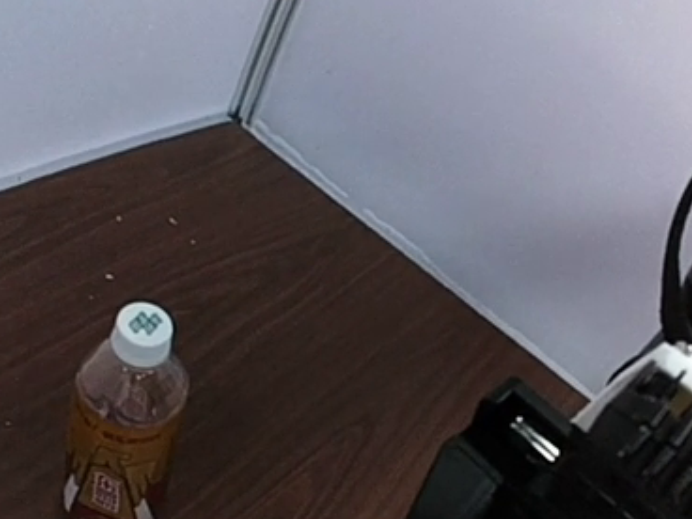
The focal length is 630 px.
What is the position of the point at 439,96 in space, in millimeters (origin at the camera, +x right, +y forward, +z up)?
(108, 740, 196)

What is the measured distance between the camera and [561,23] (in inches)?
24.69

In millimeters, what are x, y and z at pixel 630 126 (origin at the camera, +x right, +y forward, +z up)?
(300, 619, 146)

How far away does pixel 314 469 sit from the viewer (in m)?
0.493

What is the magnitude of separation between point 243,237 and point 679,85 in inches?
19.28

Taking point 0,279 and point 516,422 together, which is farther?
point 0,279

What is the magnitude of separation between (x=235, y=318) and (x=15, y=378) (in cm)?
21.3

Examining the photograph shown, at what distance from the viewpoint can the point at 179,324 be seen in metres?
0.558

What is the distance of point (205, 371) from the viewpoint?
0.528m

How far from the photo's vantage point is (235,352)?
1.829ft

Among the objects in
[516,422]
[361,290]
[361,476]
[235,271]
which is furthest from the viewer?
[361,290]

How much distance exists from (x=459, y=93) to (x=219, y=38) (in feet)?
1.035

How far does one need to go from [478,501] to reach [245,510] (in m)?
0.333

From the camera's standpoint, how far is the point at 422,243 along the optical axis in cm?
81.8

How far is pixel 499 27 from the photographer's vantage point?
2.195 ft

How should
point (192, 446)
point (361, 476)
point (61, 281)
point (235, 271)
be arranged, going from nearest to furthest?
point (192, 446) → point (361, 476) → point (61, 281) → point (235, 271)

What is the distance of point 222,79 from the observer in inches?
33.01

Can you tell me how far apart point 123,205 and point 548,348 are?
1.738 feet

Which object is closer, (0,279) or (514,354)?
(0,279)

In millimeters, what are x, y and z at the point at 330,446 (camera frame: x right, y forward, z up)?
(-16, 515, -156)

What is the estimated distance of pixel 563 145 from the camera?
67.1 centimetres

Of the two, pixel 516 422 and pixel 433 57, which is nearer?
pixel 516 422

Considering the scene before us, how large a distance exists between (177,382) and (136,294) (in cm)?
25.4
